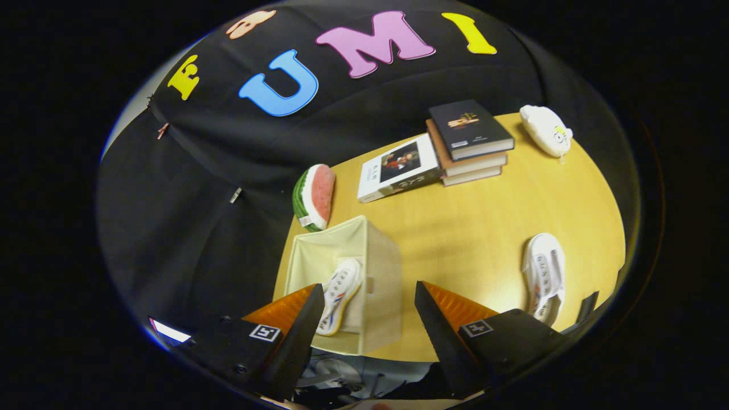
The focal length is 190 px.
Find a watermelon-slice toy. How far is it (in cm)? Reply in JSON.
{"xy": [315, 196], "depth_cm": 59.0}
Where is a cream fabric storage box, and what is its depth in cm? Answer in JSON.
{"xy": [373, 256], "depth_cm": 31.0}
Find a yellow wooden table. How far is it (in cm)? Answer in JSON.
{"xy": [467, 228], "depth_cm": 39.0}
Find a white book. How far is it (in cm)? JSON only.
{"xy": [398, 168], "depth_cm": 52.0}
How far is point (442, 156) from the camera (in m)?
0.432
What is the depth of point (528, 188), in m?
0.335
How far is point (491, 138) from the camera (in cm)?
33.2
